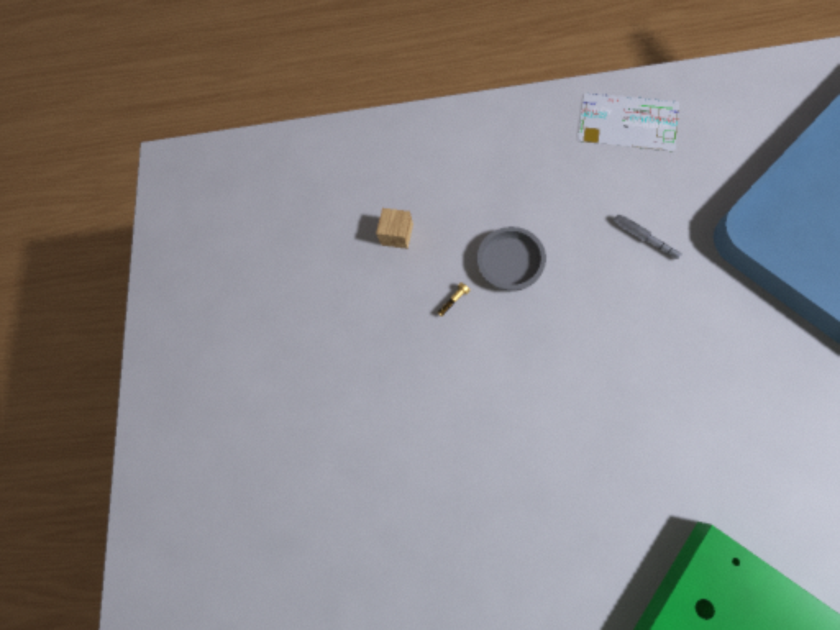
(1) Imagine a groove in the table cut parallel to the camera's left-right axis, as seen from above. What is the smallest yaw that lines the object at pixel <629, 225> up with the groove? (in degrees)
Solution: 40 degrees
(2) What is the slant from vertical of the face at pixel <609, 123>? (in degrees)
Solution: 90 degrees
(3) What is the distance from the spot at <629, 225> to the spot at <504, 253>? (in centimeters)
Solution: 11 centimeters
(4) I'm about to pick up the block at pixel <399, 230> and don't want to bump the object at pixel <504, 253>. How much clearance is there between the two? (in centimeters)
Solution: 6 centimeters
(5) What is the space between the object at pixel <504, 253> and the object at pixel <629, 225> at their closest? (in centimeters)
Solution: 7 centimeters
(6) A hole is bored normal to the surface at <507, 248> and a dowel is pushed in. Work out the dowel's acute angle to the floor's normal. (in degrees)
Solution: 1 degree
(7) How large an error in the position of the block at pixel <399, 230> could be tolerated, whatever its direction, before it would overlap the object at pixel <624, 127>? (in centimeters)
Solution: 17 centimeters
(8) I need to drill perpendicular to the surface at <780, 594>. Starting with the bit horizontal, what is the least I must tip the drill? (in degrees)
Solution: 90 degrees
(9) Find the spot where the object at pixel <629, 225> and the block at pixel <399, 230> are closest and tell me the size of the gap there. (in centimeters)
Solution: 18 centimeters
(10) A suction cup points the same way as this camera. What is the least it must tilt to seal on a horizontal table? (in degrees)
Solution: 18 degrees
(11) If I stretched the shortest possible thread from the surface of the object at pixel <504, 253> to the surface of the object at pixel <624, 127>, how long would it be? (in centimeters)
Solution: 11 centimeters
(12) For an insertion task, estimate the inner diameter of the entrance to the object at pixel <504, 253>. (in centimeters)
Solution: 5 centimeters
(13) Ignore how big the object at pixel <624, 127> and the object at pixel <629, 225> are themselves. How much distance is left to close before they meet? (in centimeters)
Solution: 7 centimeters
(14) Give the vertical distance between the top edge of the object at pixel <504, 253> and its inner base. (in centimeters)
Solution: 1 centimeter
